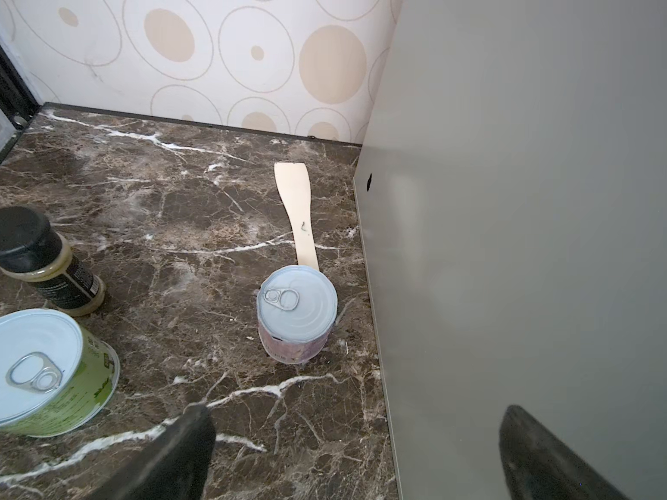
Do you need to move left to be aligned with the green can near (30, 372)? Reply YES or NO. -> YES
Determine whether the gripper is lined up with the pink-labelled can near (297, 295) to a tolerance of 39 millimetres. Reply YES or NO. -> NO
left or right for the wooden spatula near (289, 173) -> It's left for the wooden spatula near (289, 173).
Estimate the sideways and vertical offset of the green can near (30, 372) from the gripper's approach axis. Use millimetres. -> Shift 222 millimetres left and 67 millimetres down.
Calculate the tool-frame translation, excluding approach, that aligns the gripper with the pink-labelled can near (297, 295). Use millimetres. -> You'd move 52 millimetres left and 64 millimetres down.
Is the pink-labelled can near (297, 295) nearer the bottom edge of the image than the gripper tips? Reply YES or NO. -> NO.
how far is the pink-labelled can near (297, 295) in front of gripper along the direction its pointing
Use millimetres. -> 171 millimetres forward.
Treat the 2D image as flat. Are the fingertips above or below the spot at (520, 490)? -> In the 2D image, the fingertips are above the spot at (520, 490).
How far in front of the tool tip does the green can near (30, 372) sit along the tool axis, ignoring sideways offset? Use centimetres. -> Looks like 8.7 centimetres.
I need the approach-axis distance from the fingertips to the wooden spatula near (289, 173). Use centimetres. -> Approx. 38.5 centimetres.
